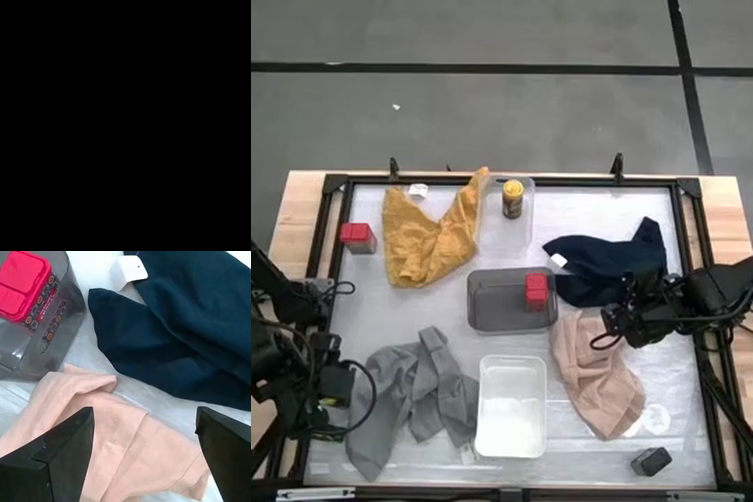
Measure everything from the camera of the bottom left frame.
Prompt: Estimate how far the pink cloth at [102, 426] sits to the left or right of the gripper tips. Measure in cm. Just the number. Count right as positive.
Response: -3.4

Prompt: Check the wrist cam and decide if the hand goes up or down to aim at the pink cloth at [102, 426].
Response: down

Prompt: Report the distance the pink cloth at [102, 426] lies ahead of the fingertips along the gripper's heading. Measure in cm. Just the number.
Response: 9.8

